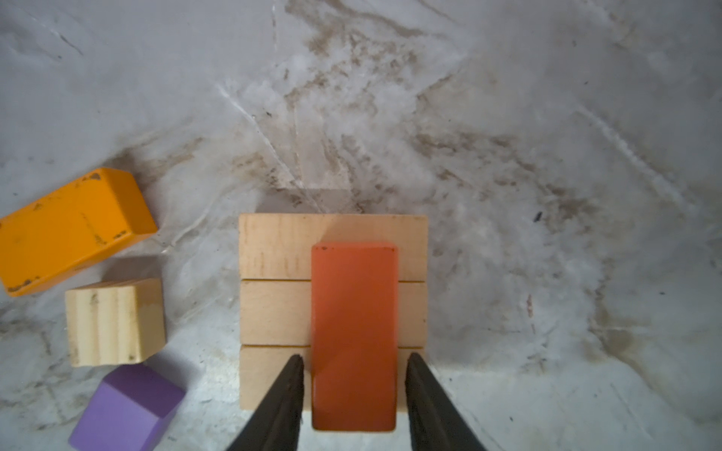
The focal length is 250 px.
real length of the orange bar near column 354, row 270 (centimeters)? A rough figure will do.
6

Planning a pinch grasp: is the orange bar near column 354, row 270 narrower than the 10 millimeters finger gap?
nope

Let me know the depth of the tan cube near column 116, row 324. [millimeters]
102

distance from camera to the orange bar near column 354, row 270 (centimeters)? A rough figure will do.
8

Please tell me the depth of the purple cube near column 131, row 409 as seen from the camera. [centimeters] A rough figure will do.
10

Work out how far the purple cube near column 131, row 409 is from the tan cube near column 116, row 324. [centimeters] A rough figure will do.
3

